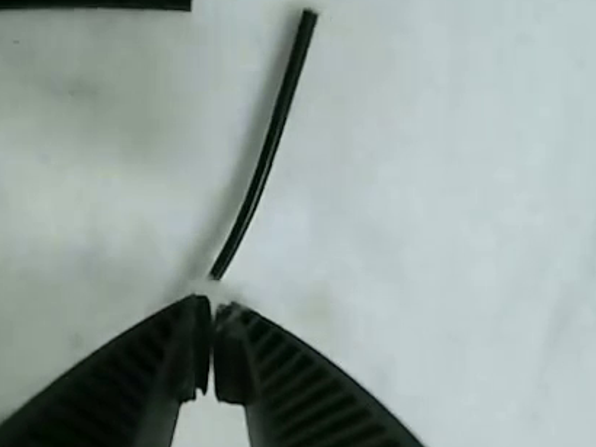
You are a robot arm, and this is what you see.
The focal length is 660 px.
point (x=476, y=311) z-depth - 17.1 centimetres.
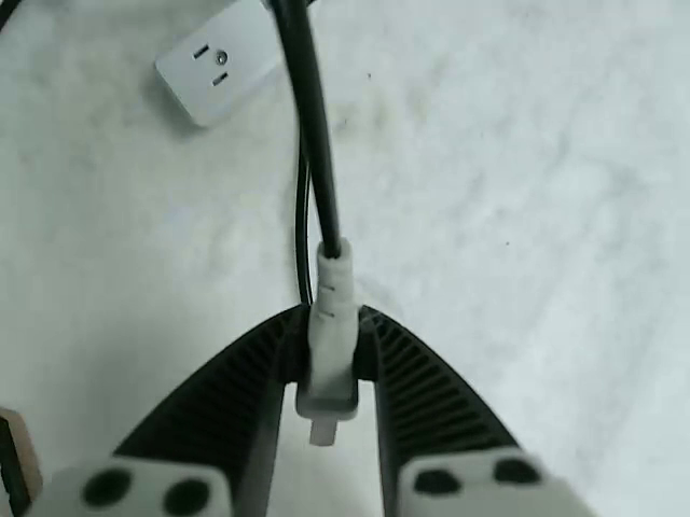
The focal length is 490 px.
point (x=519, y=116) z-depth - 20.7 centimetres.
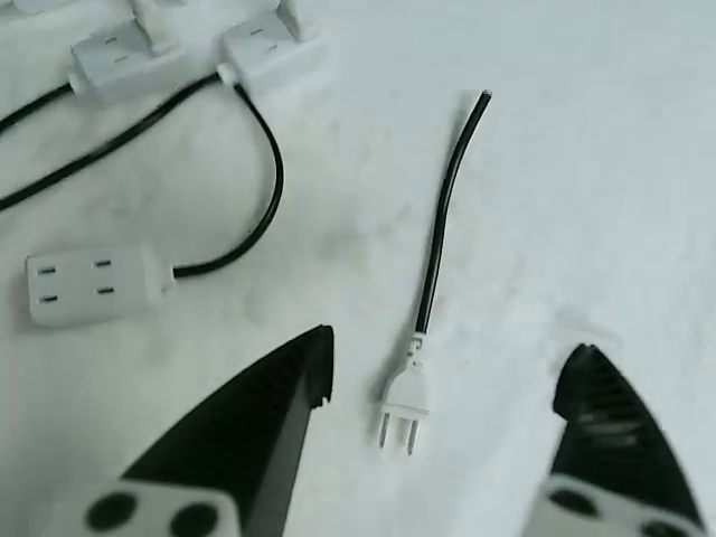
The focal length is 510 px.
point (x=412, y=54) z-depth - 27.0 centimetres.
